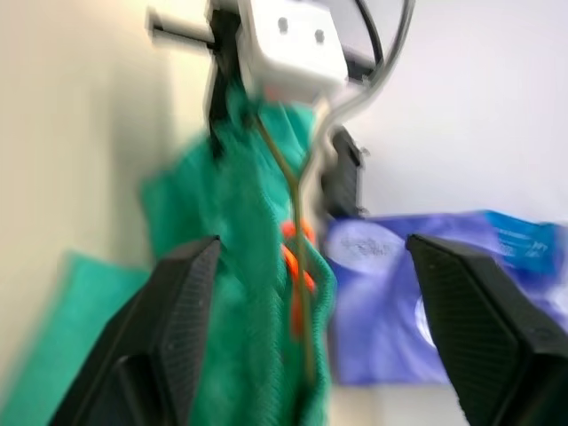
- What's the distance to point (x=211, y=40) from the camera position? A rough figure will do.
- About 21 centimeters.
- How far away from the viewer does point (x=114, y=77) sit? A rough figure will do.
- About 26 centimeters.
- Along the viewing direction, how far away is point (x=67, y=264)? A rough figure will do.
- About 20 centimeters.
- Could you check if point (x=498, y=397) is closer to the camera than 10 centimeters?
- Yes.
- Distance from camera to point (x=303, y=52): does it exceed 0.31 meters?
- No.
